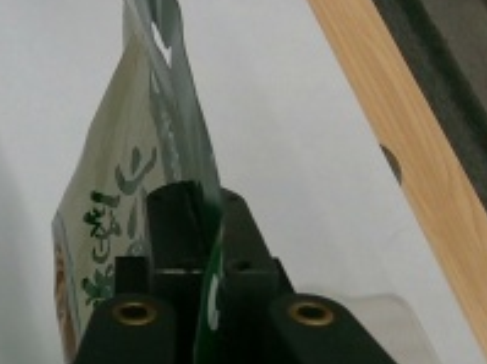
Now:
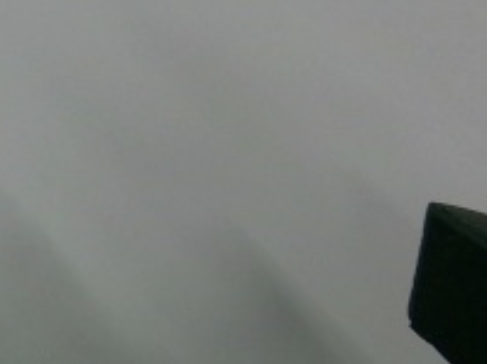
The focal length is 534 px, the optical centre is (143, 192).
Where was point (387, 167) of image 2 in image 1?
[12, 159]
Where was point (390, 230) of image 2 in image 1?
out of view
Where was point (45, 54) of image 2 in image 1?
out of view
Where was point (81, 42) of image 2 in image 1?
out of view
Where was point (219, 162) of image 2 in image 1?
out of view
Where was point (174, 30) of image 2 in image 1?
out of view
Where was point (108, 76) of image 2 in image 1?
out of view
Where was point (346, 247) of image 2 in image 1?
out of view
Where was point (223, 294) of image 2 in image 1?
out of view
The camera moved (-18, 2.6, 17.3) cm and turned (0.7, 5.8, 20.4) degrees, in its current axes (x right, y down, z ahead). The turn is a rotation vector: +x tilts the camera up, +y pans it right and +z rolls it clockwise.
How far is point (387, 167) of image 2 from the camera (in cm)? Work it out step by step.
Match in image 1: (12, 159)
Lens distortion: small
Corrected for the turn = (12, 159) rotated by (-0.7, -5.8, -20.4) degrees = (-48, 223)
Shift in x = -48 - 387 = -435 px
Pixels from centre = -48 - 143 = -191 px
Depth = (focal length * move right - pixels from centre * move ahead) / shift = (534 * (-18) - (-191) * 17.3) / (-435) = (-9612 - (-3304.3)) / (-435) = -6307.7 / (-435) = 14.5 cm
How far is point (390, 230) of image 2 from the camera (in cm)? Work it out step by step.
Match in image 1: out of view, so can't triangulate
Depth by eye: about 13.6 cm
